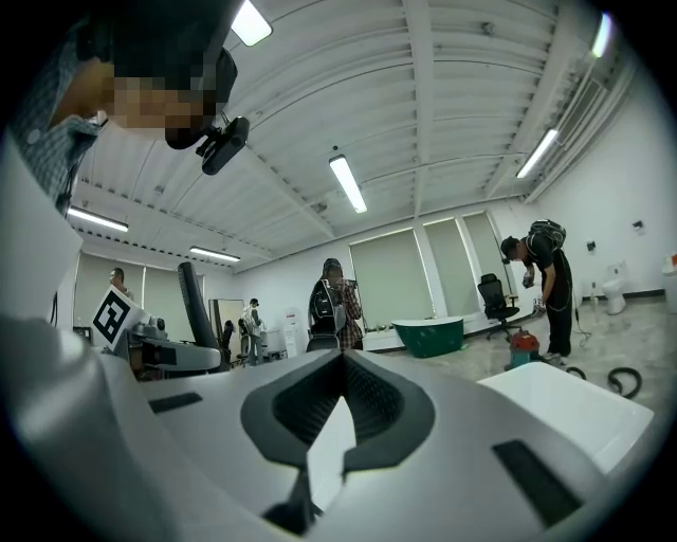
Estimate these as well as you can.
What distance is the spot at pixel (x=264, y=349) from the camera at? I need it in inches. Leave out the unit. 150.8
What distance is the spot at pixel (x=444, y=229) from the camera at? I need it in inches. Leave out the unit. 134.2
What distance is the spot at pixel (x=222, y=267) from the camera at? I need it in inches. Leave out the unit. 189.7
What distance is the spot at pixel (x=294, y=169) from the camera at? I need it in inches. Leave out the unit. 81.8
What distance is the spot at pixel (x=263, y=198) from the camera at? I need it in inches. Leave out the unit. 98.0
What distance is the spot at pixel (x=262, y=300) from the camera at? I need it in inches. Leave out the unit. 186.5
